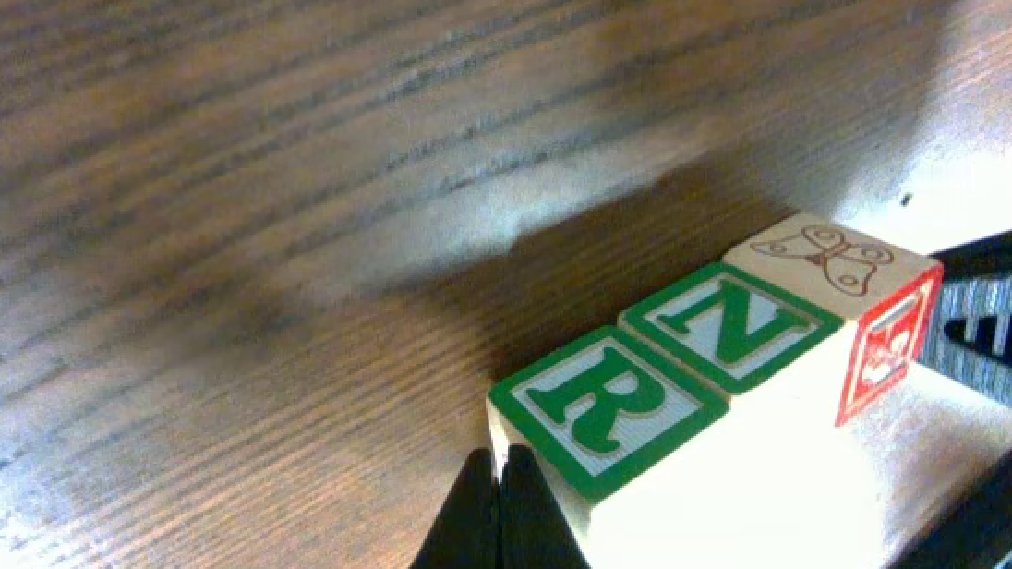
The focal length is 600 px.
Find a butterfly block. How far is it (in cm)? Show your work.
Pixel: (855, 274)
Edges: (799, 214), (906, 371)
Span in pixels = √((906 - 799)² + (371 - 214)²) = 190 px
Physical span ≈ 4.1 cm
Distance from the camera = focal length · physical span / span in pixels = 600 · 4.1 / 190 = 12.9 cm
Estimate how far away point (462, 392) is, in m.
0.108
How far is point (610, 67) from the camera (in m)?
0.096
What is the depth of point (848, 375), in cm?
11.4
